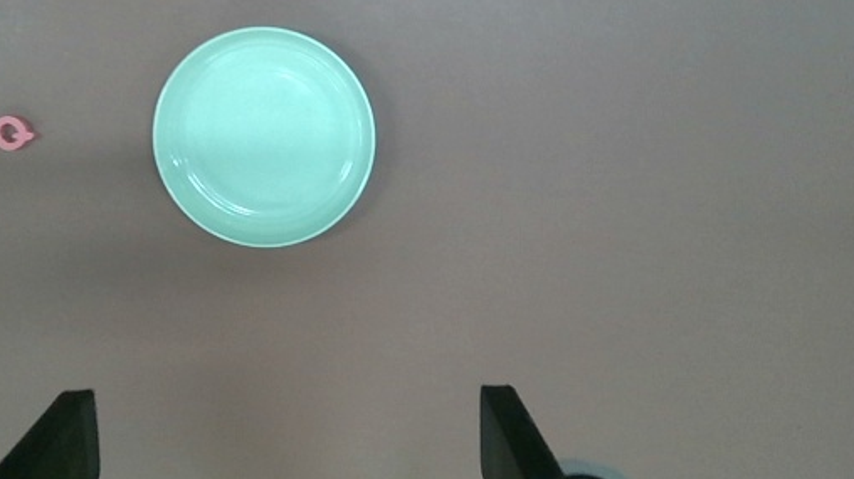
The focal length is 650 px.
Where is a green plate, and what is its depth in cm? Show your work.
Location: (263, 126)
Endpoints: (153, 136), (374, 136)
Span in pixels = 374 - 153 = 221 px
Actual span ≈ 19.7 cm
Distance = focal length * actual span / span in pixels = 650 * 19.7 / 221 = 57.9 cm
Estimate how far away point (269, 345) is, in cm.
64.1
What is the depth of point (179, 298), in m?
0.635
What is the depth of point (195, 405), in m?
0.654
